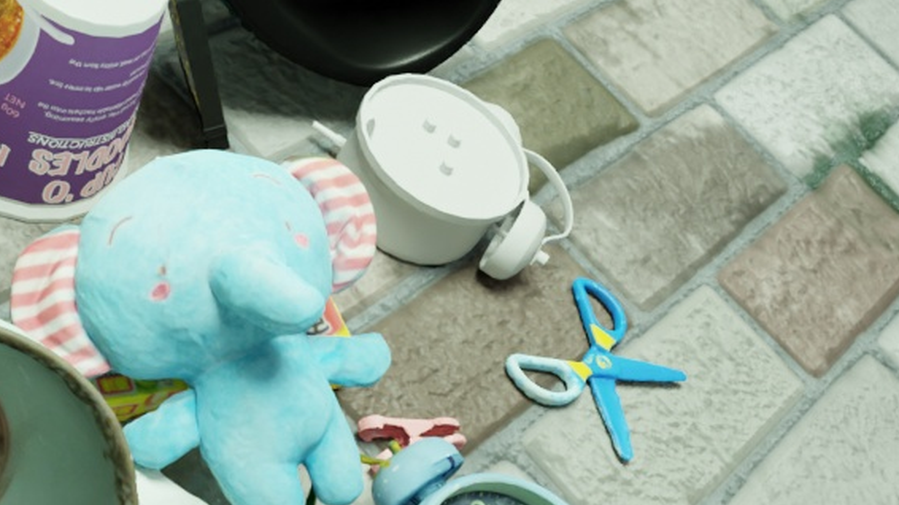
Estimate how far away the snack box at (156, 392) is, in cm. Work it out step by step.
Edge pixels: (106, 402), (339, 310)
Real size ≈ 12.5 cm
Apparent size = √((339 - 106)² + (402 - 310)²) = 251 px
Focal length ≈ 1460 px
Depth = focal length · real size / apparent size = 1460 · 12.5 / 251 = 72.7 cm
